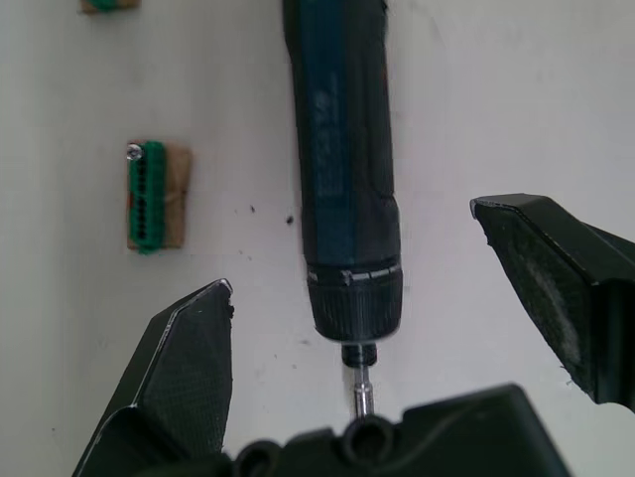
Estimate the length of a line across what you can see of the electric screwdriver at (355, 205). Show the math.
Actual size ≈ 3.2 cm
Edge pixels: (303, 208), (396, 203)
Apparent size = √((396 − 303)² + (208 − 203)²) = 93 px
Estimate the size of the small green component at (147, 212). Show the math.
Actual size ≈ 4.7 cm
Edge pixels: (147, 142), (147, 253)
Apparent size = 253 − 142 = 111 px
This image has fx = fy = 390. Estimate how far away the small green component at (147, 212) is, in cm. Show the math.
Depth = focal length × actual size ÷ apparent size = 390 × 4.7 ÷ 111 = 16.5 cm
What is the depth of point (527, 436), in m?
0.044
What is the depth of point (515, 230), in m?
0.083
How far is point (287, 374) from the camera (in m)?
0.176
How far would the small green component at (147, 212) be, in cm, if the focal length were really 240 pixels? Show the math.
Depth = focal length × actual size ÷ apparent size = 240 × 4.7 ÷ 111 = 10.2 cm
